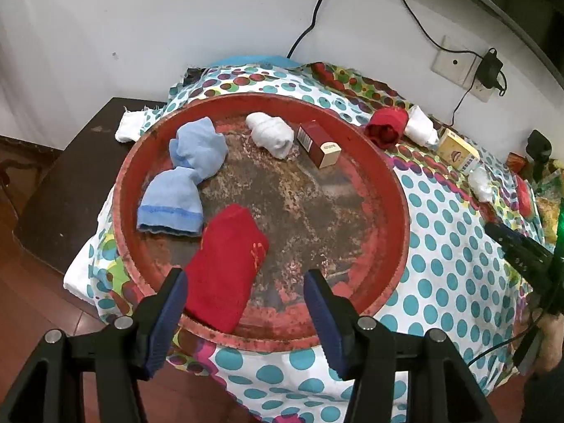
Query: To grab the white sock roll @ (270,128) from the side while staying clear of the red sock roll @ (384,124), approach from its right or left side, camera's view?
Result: Left.
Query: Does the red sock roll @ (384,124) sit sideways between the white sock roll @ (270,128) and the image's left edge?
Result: No.
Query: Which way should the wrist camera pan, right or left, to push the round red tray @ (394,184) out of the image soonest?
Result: Left.
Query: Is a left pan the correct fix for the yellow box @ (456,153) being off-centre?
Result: No.
